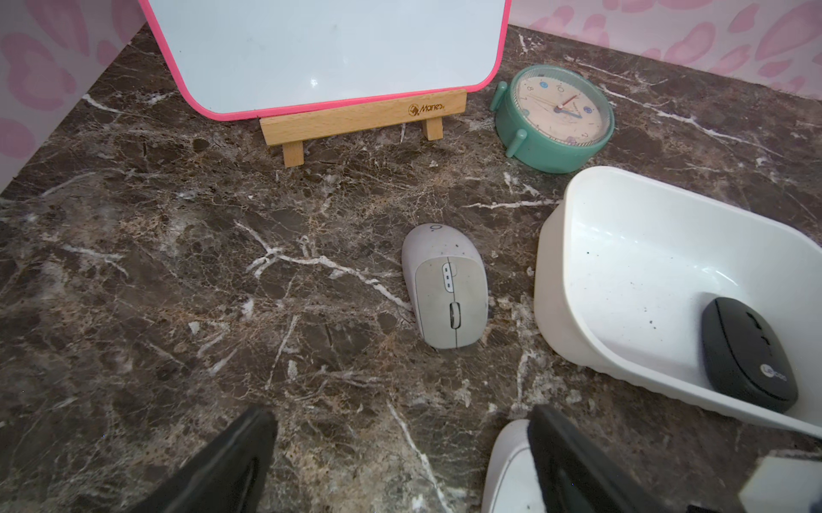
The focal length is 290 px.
> Must the jaws be moved left so they line up with the white mouse?
A) No
B) Yes
A)
> How far is the wooden easel from the end effector fingertips?
A) 16.6 inches
B) 5.2 inches
C) 9.3 inches
C)
> Along the direction of approach, how far does the white mouse lie ahead of the tips?
A) 3.5 inches
B) 12.3 inches
C) 8.0 inches
D) 5.3 inches
D)
